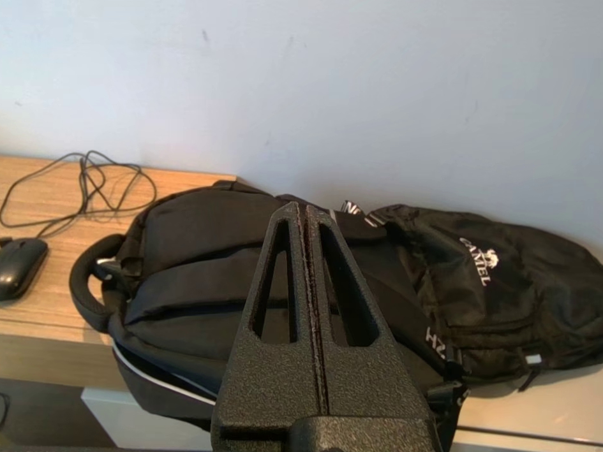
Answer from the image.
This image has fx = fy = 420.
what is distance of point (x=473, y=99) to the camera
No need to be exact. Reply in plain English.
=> I'd say 679 mm.
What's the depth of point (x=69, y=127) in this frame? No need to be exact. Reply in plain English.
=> I'd say 766 mm.
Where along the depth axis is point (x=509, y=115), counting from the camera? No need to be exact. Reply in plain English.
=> Roughly 696 mm from the viewpoint.
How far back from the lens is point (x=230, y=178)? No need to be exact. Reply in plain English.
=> It's about 826 mm away.
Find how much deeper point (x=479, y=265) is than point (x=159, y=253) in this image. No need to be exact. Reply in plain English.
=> By about 194 mm.
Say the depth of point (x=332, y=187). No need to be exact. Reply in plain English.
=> About 825 mm.
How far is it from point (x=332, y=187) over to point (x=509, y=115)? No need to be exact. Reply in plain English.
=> About 319 mm apart.
